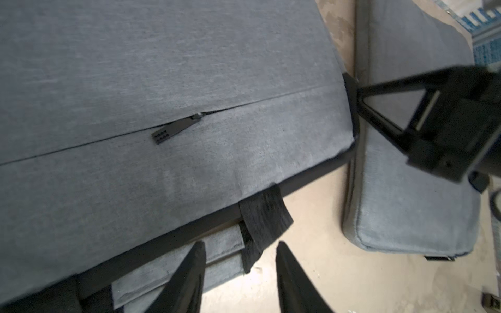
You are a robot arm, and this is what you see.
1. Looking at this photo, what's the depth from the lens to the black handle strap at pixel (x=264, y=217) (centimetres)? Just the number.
14.8
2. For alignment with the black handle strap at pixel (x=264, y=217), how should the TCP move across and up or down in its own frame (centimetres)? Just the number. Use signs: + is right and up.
[1.7, -2.5]
